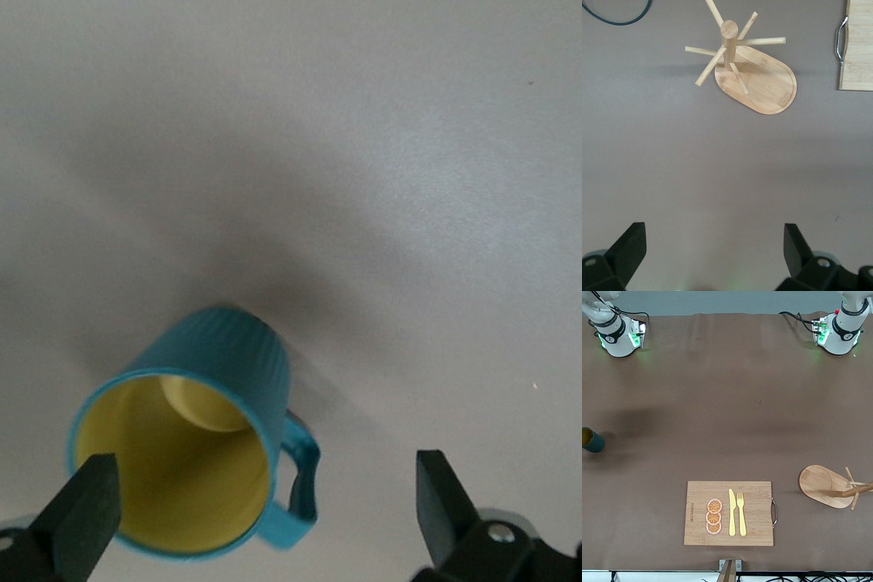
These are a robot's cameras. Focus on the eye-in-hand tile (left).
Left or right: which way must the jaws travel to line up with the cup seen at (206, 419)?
left
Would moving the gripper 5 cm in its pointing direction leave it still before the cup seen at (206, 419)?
yes
